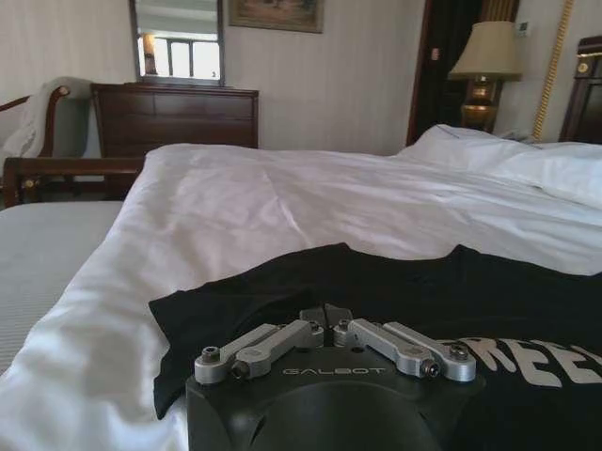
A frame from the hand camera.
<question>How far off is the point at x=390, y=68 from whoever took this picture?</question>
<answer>11 ft</answer>
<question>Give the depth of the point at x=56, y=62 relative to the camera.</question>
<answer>9 ft</answer>
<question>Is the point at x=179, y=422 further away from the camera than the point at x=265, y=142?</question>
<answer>No</answer>
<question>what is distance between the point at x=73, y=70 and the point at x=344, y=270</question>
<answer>11 ft</answer>
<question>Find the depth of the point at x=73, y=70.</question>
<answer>9 ft</answer>
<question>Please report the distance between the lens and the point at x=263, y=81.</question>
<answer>11 ft</answer>
